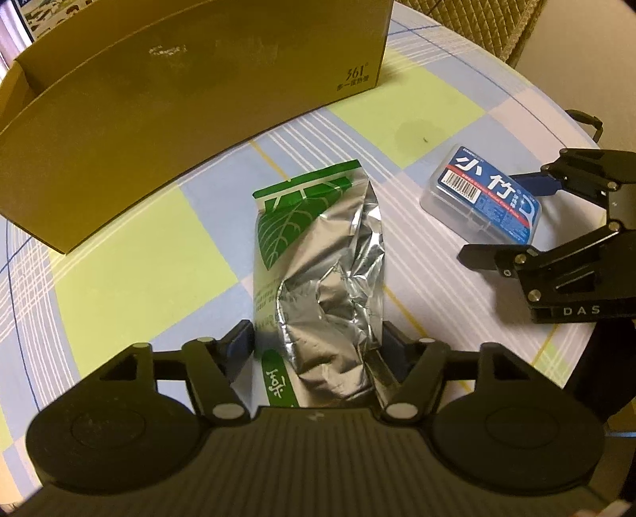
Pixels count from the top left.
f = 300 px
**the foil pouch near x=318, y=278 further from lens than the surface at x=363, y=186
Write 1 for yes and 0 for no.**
0

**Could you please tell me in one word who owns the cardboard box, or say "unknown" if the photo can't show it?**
Unknown

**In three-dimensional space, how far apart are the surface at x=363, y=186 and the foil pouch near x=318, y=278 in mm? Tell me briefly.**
That's roughly 56mm.

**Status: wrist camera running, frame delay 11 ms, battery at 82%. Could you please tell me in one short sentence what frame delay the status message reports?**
The reported frame delay is 11 ms.

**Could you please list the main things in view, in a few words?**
Cardboard box, foil packet, small plastic case, checked tablecloth, grippers

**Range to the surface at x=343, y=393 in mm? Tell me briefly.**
112mm from the camera.

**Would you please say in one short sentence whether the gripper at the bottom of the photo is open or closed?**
The gripper at the bottom is open.

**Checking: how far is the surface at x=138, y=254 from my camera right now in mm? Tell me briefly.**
Roughly 194mm.

